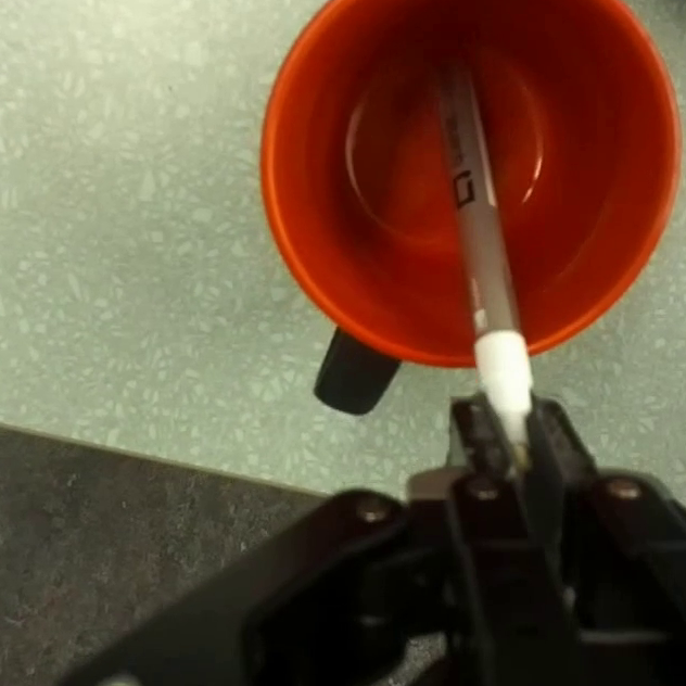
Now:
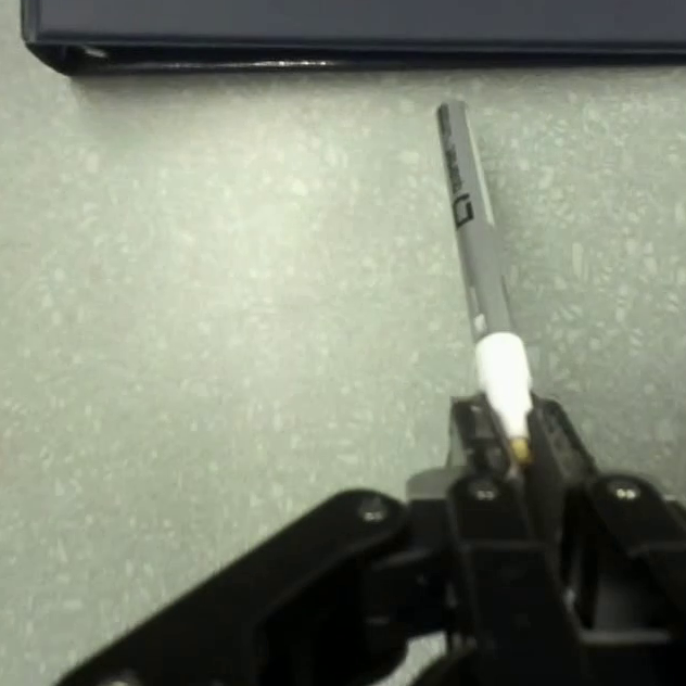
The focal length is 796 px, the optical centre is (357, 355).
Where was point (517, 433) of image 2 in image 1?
moved
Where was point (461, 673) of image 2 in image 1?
on the gripper
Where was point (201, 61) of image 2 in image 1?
out of view
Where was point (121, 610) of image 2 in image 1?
out of view
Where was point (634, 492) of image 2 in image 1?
on the gripper
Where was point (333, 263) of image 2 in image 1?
out of view
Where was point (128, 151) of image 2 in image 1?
out of view
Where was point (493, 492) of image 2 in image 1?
on the gripper
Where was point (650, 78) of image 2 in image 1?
out of view
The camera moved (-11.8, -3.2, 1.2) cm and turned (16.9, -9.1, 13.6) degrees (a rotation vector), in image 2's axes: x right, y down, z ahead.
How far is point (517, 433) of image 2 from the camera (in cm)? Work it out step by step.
Same point in image 1: it moved, so can't triangulate
Depth by eye ≈ 16.7 cm
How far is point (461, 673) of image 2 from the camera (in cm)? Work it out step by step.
Same point in image 1: it moves with the camera, so can't triangulate
Depth by eye ≈ 9.0 cm
